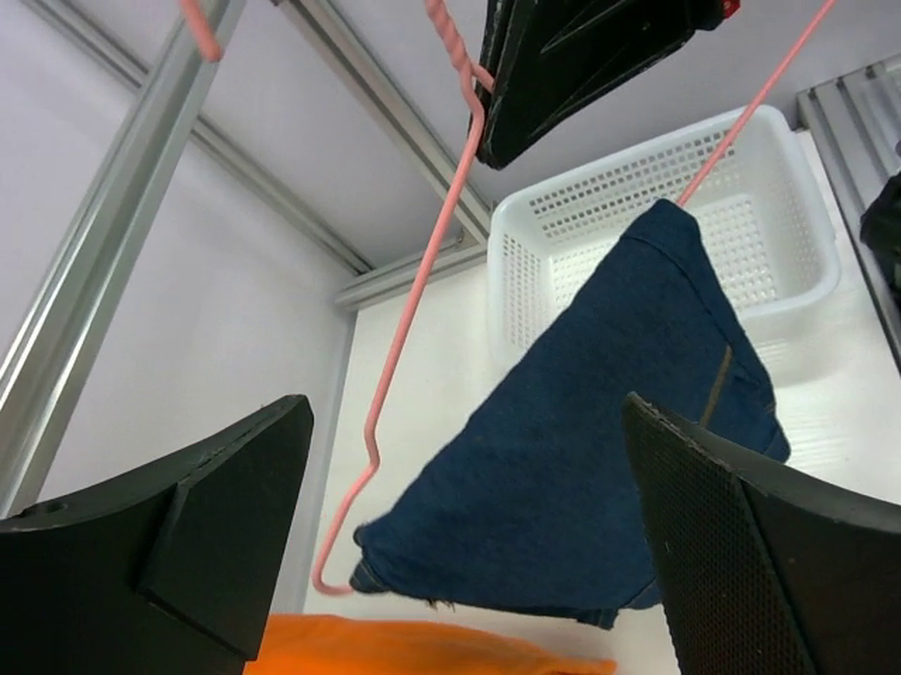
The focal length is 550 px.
the orange garment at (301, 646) sideways correction: Left 0.108 metres
the dark navy denim jeans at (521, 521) along-axis offset from the gripper tips: 0.021 metres
hand lateral shift for the dark navy denim jeans: Right 0.029 metres
